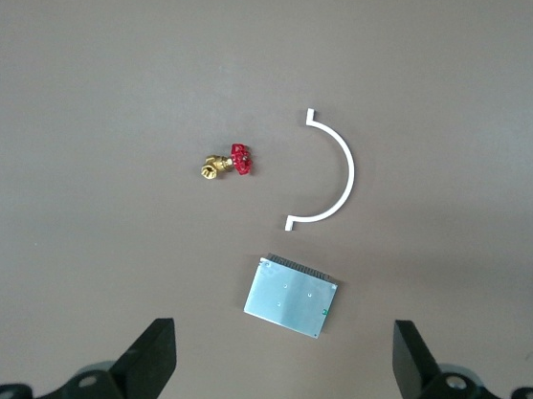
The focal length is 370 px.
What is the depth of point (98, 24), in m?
0.60
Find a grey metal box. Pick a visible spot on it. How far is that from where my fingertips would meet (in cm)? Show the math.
Where the fingertips would meet: pixel (284, 340), depth ≈ 16.4 cm
Grey metal box: pixel (290, 298), depth ≈ 59.8 cm
Ahead = object depth − fingertip depth = 59.8 − 16.4 = 43.4 cm
Right of the fingertips ≈ -1.7 cm
Down from the fingertips ≈ 9.6 cm
Total distance = √(ahead² + right² + down²) = √(43.4² + (-1.7)² + 9.6²) = 44.5 cm
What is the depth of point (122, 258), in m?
0.65
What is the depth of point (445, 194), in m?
0.59
